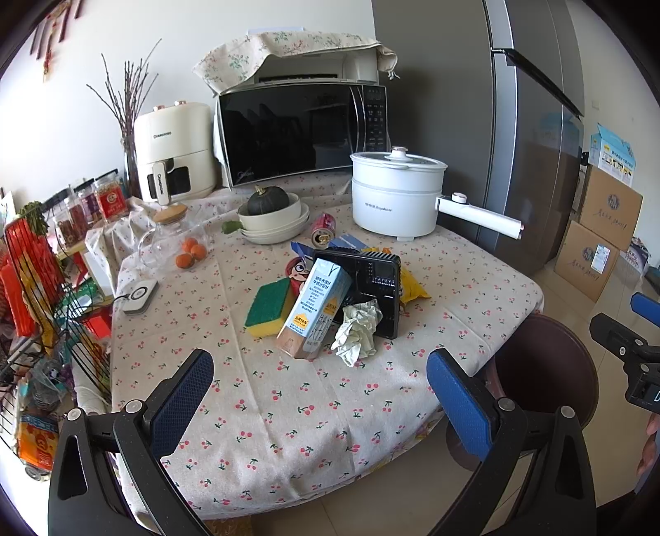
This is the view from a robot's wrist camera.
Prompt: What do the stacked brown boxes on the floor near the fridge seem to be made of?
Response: They seem to be made of cardboard.

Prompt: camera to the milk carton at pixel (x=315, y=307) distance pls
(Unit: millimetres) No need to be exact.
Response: 285 millimeters

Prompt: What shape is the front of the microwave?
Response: Rectangular

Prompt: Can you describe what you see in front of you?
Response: A table with a floral cloth holds a microwave, a white electric pot, some bowls and a small pile of mixed items, with a tall fridge and cardboard boxes behind it.

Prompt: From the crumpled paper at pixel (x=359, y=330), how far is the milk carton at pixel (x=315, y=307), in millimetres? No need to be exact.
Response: 57 millimeters

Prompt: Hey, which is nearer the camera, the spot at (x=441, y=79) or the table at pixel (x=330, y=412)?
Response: the table at pixel (x=330, y=412)

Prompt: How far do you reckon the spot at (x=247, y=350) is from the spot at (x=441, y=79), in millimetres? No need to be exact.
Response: 852 millimeters

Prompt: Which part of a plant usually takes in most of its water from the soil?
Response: The roots

